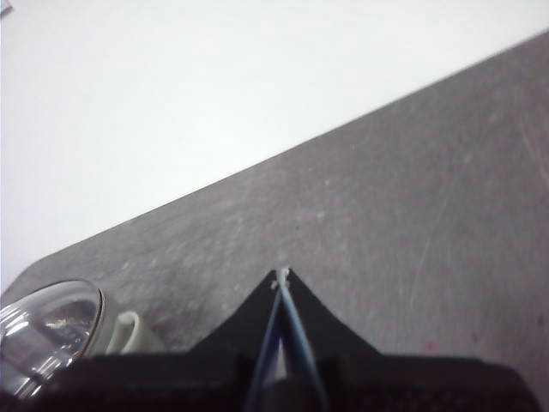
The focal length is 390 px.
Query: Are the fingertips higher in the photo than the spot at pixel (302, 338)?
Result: Yes.
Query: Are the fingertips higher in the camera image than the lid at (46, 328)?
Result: Yes.
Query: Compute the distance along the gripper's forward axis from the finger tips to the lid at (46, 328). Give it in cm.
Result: 25.8 cm or so.
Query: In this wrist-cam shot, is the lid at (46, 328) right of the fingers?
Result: no
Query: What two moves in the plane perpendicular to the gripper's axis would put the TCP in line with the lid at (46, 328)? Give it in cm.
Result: It's 27.5 cm to the left and 22.8 cm down in the gripper's frame.
